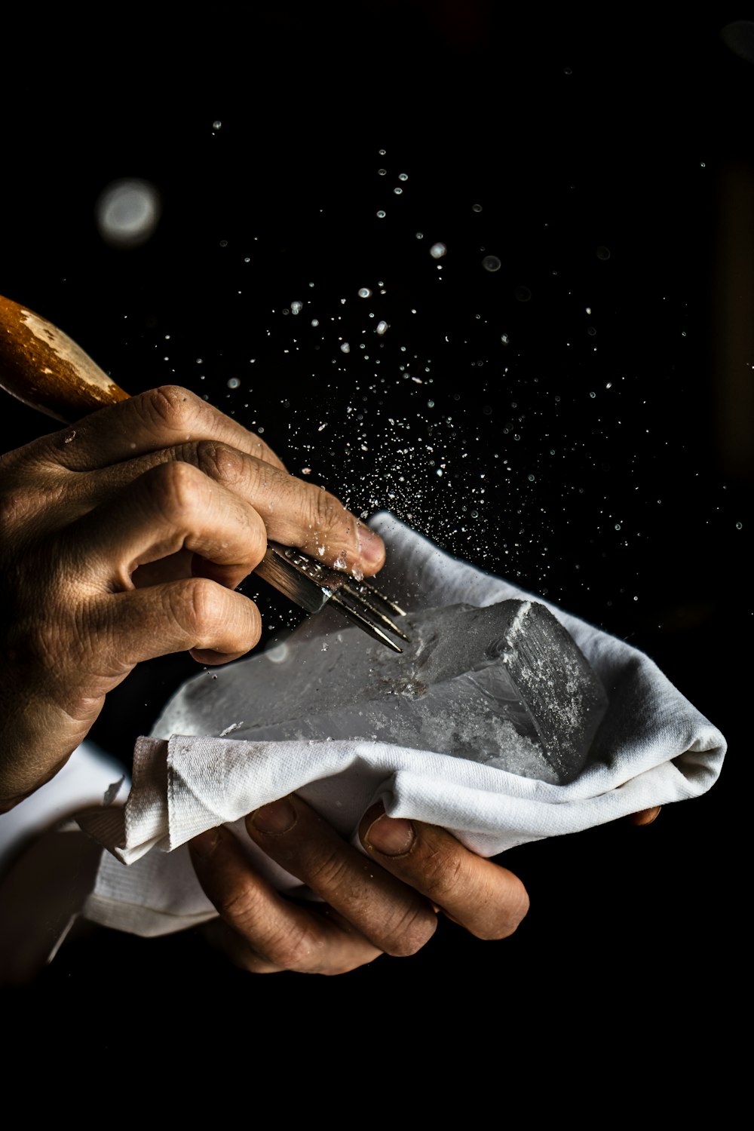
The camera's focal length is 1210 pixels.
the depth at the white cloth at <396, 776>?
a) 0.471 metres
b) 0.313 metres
a
